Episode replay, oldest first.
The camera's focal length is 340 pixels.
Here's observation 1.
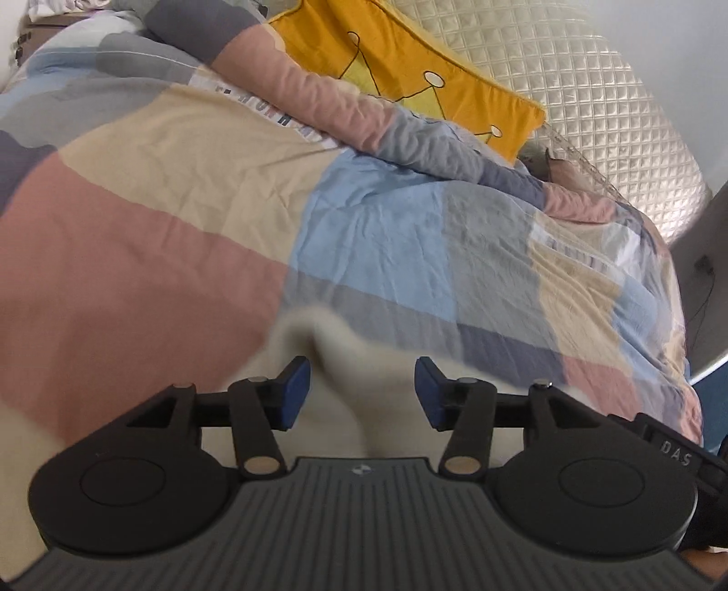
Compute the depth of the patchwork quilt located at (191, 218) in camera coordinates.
25.0 centimeters.
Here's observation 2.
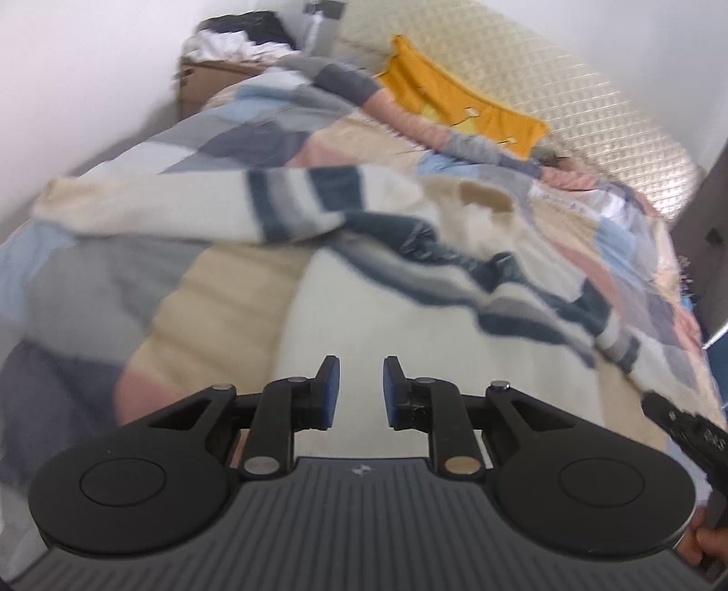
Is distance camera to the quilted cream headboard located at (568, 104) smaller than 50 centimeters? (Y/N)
N.
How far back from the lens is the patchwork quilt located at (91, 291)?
28.8 centimeters.
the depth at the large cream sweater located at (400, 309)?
40.4 centimeters.
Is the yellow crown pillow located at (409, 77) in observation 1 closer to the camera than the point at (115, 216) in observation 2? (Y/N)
N.
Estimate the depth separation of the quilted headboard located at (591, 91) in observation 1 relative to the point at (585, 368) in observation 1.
32.4 centimeters.
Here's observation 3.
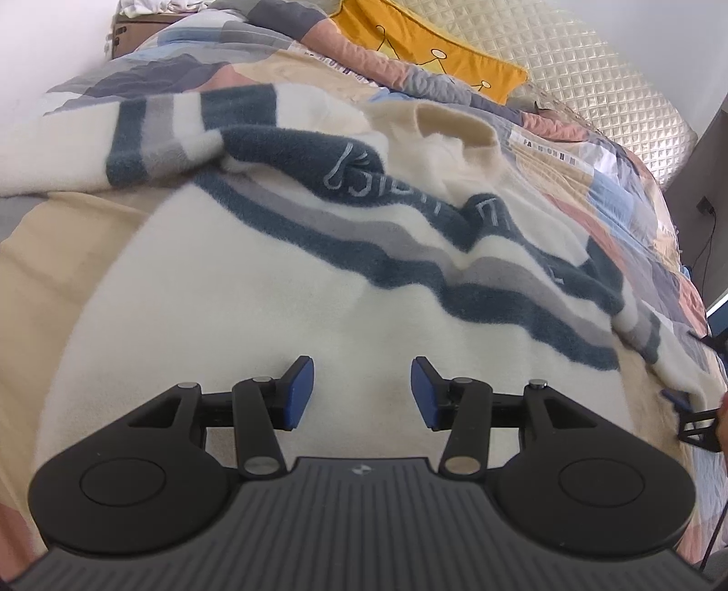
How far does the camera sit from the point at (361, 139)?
34.3 centimeters.
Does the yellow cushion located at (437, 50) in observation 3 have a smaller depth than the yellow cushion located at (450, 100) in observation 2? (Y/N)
Y.
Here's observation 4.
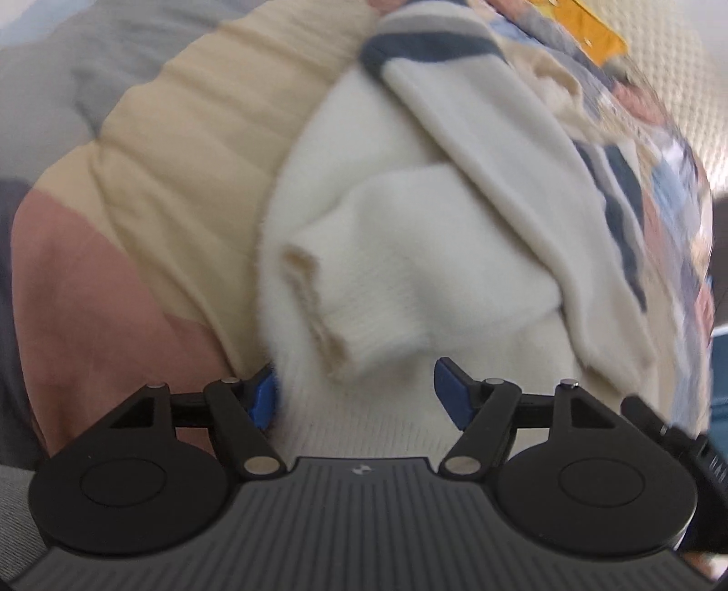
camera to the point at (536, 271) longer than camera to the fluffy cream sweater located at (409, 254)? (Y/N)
Y.
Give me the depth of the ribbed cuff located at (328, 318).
14.8 centimeters.
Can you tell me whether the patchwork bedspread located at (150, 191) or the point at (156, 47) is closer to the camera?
The patchwork bedspread located at (150, 191).
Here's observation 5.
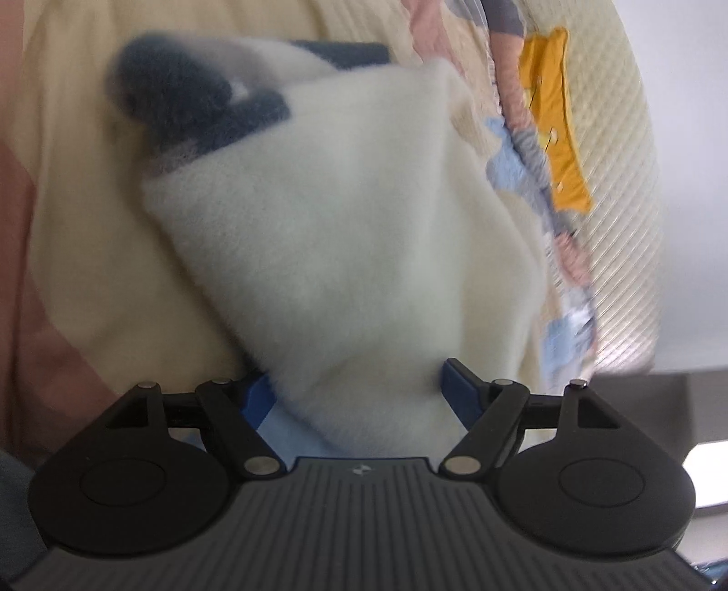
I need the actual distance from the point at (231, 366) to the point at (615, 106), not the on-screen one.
138.8 centimeters.
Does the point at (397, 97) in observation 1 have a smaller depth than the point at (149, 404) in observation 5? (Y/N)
N.
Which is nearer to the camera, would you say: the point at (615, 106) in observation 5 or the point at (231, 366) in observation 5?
The point at (231, 366) in observation 5.
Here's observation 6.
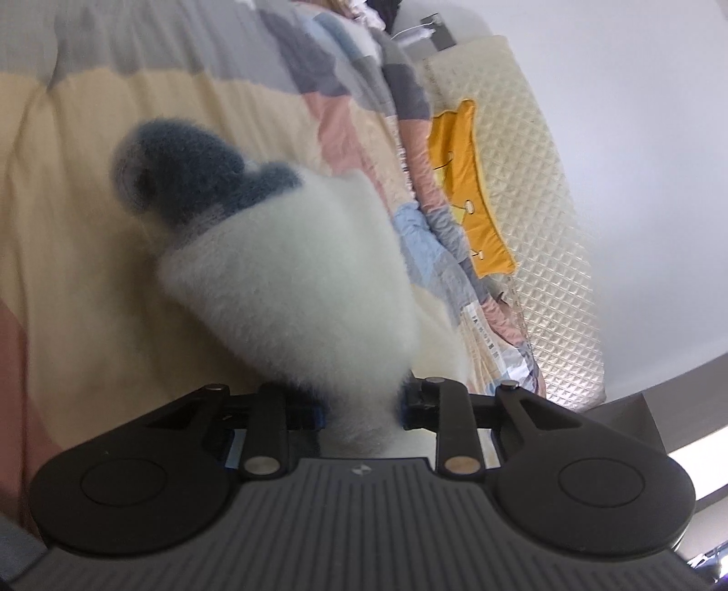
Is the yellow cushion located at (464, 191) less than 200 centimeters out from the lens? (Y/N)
Y.
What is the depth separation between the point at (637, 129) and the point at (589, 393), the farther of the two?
39.1 centimeters.
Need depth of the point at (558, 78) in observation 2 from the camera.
103.6 centimeters.
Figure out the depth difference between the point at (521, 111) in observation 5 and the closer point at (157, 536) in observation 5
65.1 centimeters.
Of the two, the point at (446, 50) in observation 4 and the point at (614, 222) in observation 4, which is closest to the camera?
The point at (446, 50) in observation 4.
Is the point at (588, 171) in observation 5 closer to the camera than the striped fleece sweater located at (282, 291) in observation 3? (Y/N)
N.
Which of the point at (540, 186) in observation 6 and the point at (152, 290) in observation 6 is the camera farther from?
The point at (540, 186) in observation 6.
